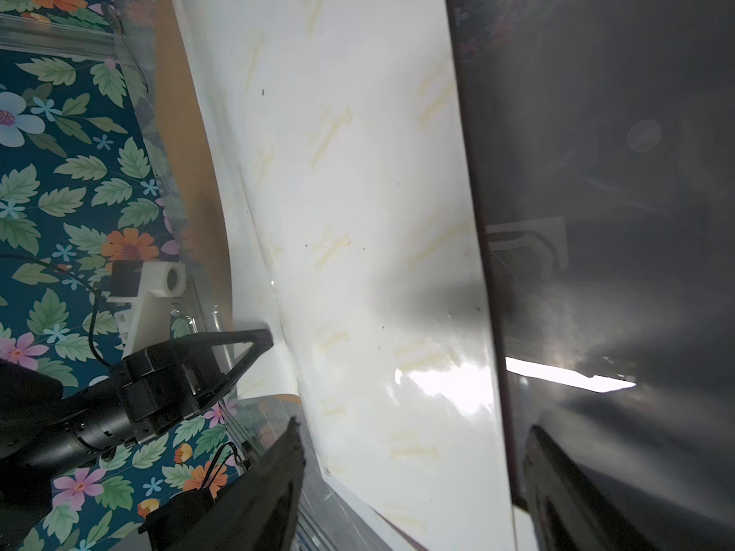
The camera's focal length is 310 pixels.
distance from camera to pixel 596,213? Answer: about 74 mm
distance from camera to pixel 412,216? Answer: about 119 mm
distance from camera to pixel 580,415? Answer: about 92 mm
distance from camera to pixel 219,147? Answer: about 295 mm
distance from camera to pixel 155,117? Answer: about 512 mm
distance from camera to pixel 418,283? Answer: about 128 mm
depth from camera for pixel 259,175 Answer: about 219 mm
